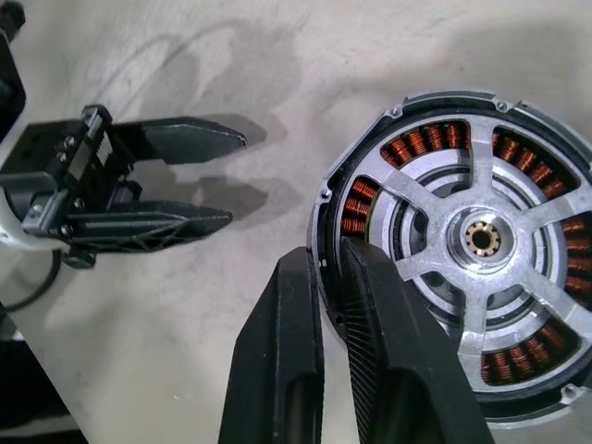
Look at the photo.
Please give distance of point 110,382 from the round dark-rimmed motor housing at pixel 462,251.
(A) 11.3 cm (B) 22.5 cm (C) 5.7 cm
(B)
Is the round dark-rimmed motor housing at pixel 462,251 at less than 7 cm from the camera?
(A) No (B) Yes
(A)
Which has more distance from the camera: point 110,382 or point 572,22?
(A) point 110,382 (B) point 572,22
(A)
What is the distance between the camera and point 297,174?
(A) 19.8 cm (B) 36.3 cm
(A)
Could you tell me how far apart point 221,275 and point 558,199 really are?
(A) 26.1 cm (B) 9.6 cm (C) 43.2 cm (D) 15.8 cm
(D)
